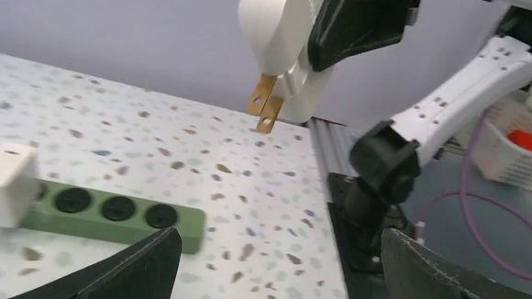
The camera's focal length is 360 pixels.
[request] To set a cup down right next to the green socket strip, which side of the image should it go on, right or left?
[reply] left
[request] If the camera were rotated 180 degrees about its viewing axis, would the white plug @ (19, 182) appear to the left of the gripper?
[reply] no
